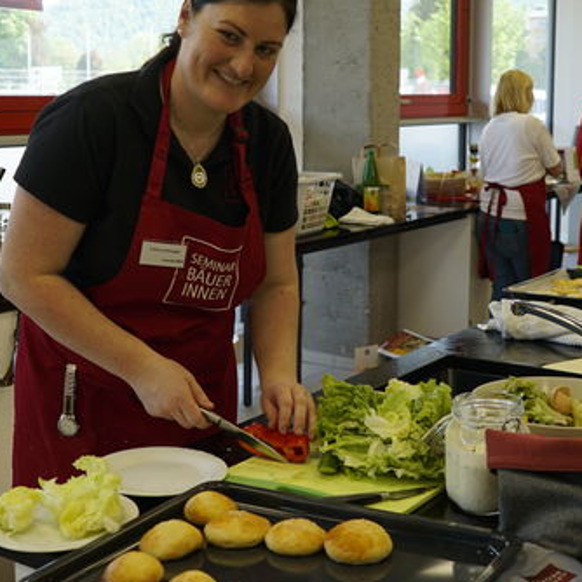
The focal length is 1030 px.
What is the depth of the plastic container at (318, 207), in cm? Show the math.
Endpoints: (319, 171), (317, 232)
Physical size ≈ 26.3 cm
Size in the image = √((319 − 317)² + (232 − 171)²) = 61 px
Depth = focal length × physical size / size in the image = 1030 × 26.3 / 61 = 444.1 cm
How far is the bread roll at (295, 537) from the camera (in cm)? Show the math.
Endpoints: (264, 537), (325, 537)
Physical size ≈ 7.0 cm
Size in the image = 325 − 264 = 61 px
Depth = focal length × physical size / size in the image = 1030 × 7.0 / 61 = 118.2 cm
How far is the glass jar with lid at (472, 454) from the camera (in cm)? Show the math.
Endpoints: (497, 396), (459, 510)
Physical size ≈ 15.3 cm
Size in the image = √((497 − 459)² + (510 − 396)²) = 120 px
Depth = focal length × physical size / size in the image = 1030 × 15.3 / 120 = 131.3 cm
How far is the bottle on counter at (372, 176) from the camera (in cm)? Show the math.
Endpoints: (367, 147), (373, 213)
Physical size ≈ 32.5 cm
Size in the image = √((373 − 367)² + (213 − 147)²) = 66 px
Depth = focal length × physical size / size in the image = 1030 × 32.5 / 66 = 507.2 cm
